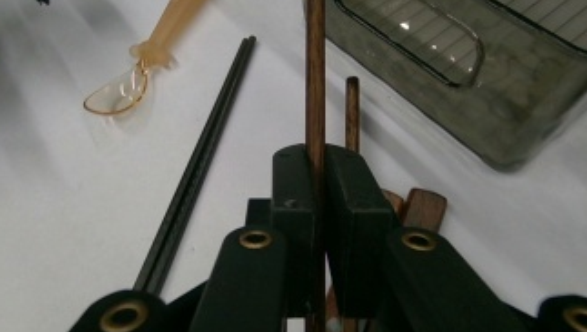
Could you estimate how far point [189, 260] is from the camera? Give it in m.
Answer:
About 0.179 m from the camera.
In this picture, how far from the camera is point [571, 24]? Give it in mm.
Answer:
That's 220 mm.
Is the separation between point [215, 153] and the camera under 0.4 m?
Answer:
yes
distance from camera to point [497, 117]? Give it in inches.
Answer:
It's 6.4 in away.
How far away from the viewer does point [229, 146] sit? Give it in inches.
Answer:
Maybe 8.1 in.
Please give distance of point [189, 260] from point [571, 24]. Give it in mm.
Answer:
roughly 237 mm
